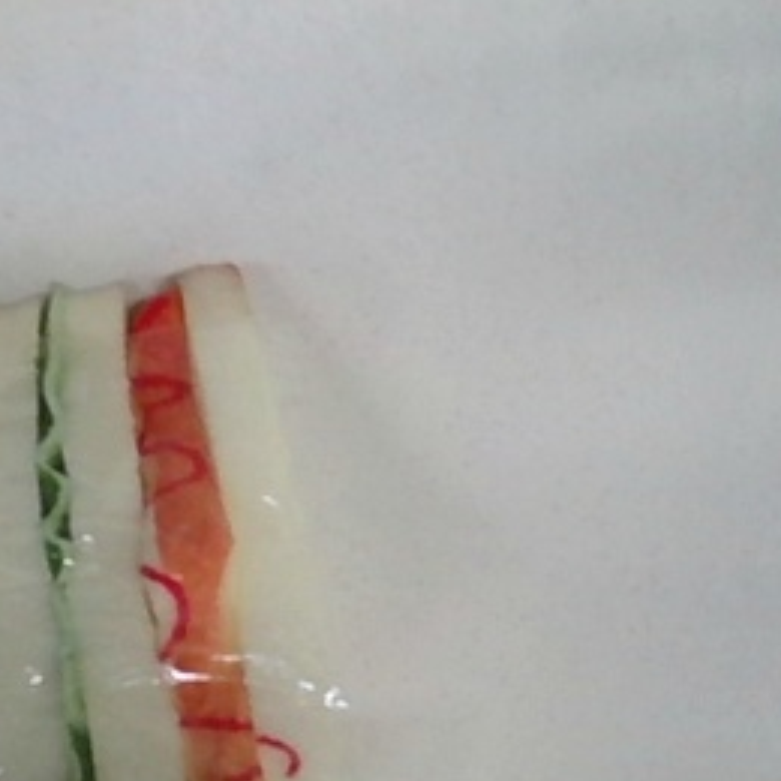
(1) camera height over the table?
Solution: 21.1 centimetres
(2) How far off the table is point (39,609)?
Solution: 7.4 centimetres
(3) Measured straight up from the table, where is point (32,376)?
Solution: 4.8 centimetres
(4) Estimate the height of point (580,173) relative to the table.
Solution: 0.0 centimetres
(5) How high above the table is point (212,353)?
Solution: 4.5 centimetres
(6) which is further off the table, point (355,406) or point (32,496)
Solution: point (32,496)
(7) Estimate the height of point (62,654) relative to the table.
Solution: 7.8 centimetres
